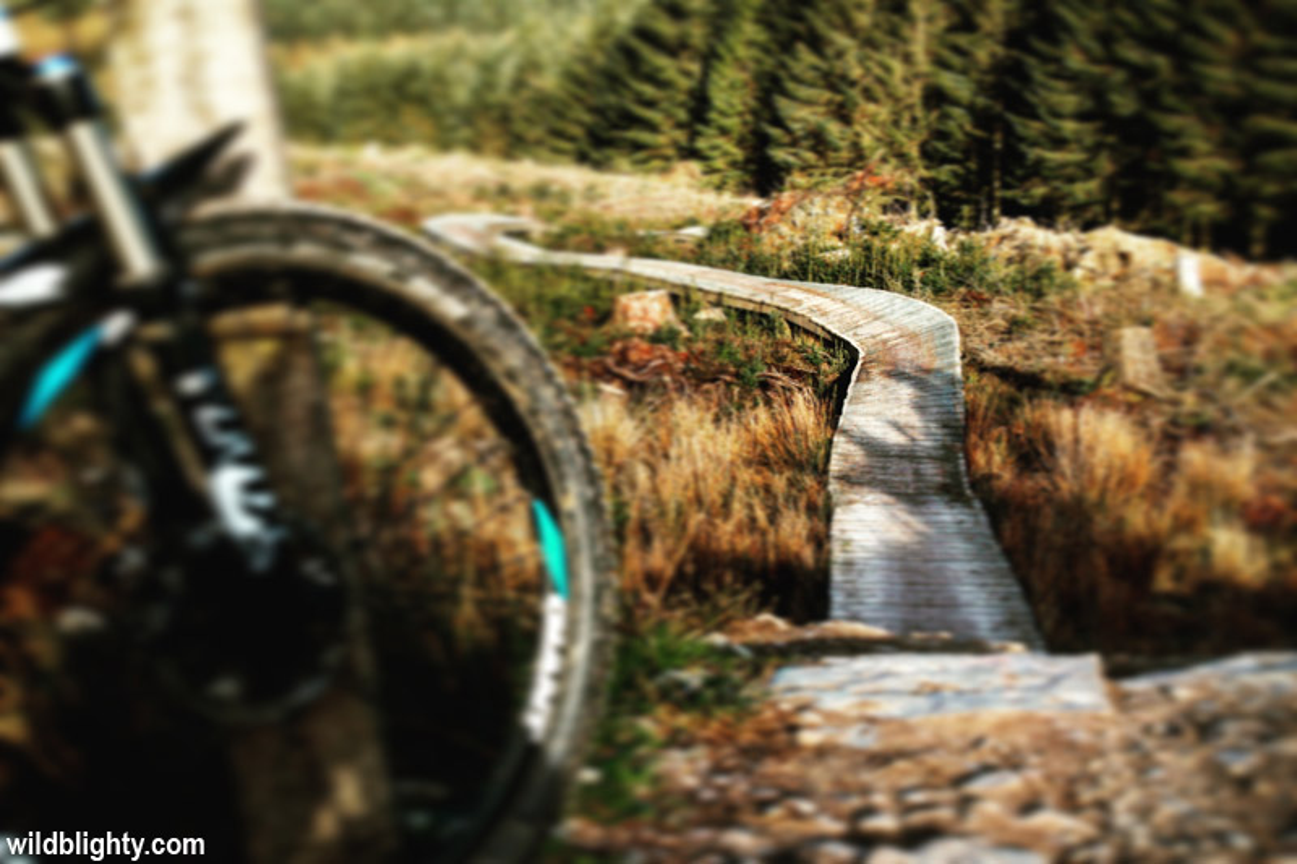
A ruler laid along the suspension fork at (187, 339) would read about twenty-one inches.
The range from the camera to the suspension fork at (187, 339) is thirty-nine inches.
